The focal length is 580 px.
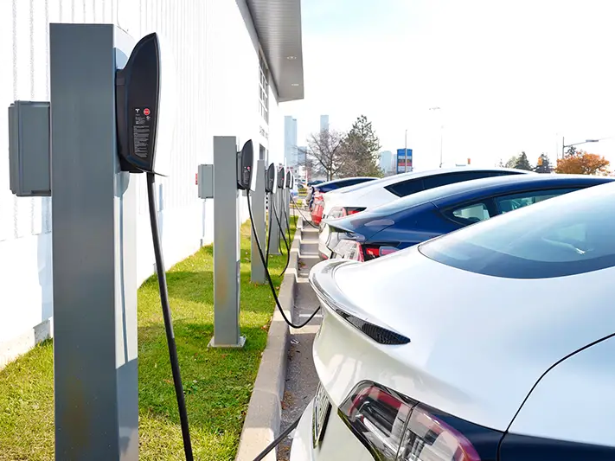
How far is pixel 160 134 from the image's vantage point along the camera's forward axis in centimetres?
204

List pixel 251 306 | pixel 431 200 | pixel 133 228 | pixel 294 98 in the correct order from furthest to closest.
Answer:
pixel 294 98 > pixel 251 306 > pixel 431 200 > pixel 133 228

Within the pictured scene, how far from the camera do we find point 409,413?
1242mm

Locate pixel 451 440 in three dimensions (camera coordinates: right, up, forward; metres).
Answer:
(0.29, -0.42, 1.15)

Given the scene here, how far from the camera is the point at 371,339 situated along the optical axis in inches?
57.8

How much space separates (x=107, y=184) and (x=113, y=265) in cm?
28

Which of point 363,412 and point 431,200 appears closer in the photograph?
point 363,412

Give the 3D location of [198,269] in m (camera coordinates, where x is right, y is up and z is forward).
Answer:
(-1.75, -0.63, 9.32)

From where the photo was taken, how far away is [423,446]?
3.92ft

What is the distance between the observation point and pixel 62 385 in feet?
6.83

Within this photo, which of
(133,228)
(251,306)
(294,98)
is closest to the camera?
(133,228)

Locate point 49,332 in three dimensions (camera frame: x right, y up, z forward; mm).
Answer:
(-2126, -843, 4805)

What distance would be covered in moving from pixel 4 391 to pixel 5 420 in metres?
0.42

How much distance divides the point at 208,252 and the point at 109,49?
32.6ft

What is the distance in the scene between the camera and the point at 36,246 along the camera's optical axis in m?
4.55

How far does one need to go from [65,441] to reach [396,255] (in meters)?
1.41

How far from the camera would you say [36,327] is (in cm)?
455

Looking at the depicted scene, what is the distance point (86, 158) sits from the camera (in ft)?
6.67

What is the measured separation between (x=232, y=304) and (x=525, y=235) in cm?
331

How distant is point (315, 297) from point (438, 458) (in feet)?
22.2

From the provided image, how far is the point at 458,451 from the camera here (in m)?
1.13

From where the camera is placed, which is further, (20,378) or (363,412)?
(20,378)

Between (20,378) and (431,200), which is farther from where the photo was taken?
(431,200)
